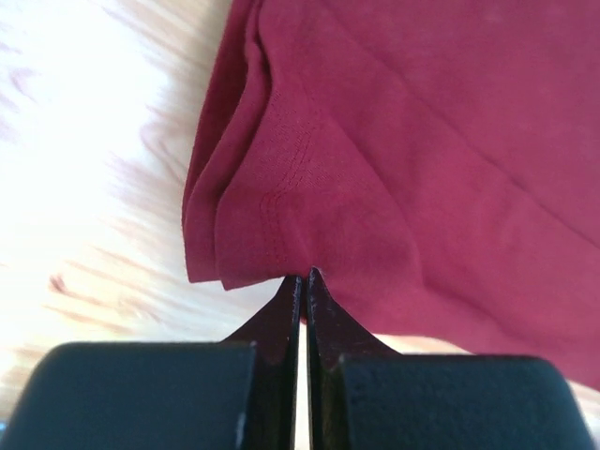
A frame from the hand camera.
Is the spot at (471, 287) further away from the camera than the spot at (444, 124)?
yes

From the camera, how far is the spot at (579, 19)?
~178 mm

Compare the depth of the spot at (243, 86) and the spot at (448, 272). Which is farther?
the spot at (448, 272)

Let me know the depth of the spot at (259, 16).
~135 mm

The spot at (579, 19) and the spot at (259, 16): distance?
~159 mm

